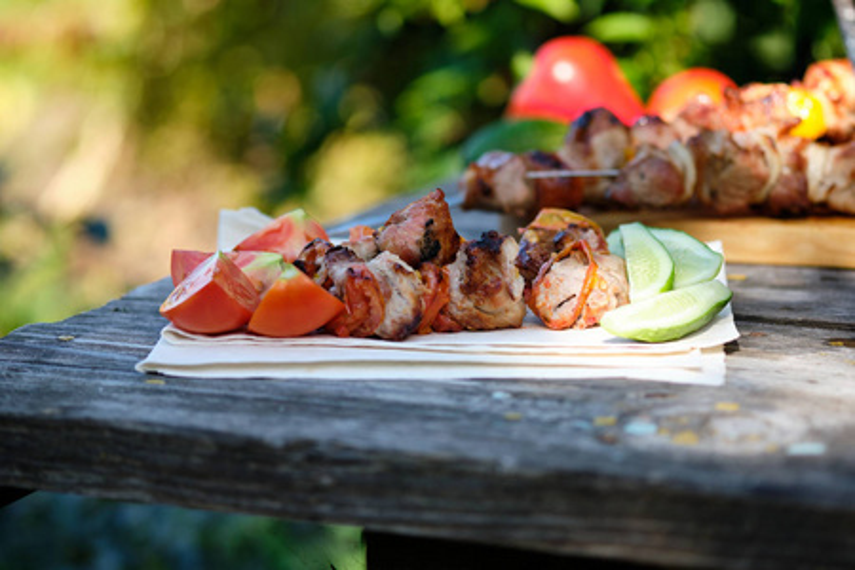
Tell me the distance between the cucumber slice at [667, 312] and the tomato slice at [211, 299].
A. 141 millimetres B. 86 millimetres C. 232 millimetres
C
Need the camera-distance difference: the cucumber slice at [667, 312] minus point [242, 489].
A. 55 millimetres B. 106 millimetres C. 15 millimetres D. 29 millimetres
B
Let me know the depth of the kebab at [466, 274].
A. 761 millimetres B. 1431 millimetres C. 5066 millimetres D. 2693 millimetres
A
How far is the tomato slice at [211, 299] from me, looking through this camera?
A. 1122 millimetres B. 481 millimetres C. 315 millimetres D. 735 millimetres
D
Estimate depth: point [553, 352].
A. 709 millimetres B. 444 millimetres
A
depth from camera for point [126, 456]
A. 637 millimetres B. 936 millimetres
A
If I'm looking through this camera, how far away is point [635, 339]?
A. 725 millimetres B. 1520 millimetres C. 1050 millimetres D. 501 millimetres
A
